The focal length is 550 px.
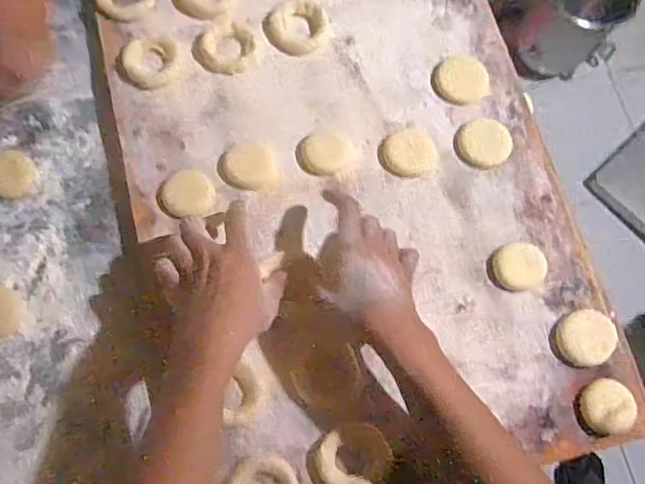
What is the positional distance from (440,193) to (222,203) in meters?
0.22

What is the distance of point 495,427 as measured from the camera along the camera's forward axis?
1.433 ft

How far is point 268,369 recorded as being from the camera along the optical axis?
0.49 meters

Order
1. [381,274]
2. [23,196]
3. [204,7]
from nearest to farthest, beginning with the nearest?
[381,274] → [23,196] → [204,7]

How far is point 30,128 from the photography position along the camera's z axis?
0.57 m

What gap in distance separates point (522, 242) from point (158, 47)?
42.7 centimetres

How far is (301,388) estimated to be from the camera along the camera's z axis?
1.617 feet

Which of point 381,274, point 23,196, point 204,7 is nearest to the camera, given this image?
point 381,274

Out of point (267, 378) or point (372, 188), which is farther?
point (372, 188)

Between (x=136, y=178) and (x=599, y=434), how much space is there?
50.2 cm

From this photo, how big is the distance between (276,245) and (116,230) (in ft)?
0.54

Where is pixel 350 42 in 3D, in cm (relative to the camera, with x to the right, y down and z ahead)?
(3.0, -21.5, 61.8)

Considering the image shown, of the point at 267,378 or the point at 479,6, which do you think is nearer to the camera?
the point at 267,378

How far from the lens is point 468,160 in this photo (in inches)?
23.16

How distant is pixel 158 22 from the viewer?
1.991 feet

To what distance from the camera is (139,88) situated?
573 mm

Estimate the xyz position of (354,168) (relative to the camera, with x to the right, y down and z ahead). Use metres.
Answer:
(0.032, -0.074, 0.579)

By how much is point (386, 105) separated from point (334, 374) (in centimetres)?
29.0

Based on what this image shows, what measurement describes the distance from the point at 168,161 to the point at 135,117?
0.195 ft

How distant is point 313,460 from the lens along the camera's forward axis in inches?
18.68

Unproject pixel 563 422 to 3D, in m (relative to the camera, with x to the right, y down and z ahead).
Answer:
(0.223, 0.168, 0.509)

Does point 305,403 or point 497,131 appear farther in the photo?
point 497,131

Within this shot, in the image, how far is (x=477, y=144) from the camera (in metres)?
0.59
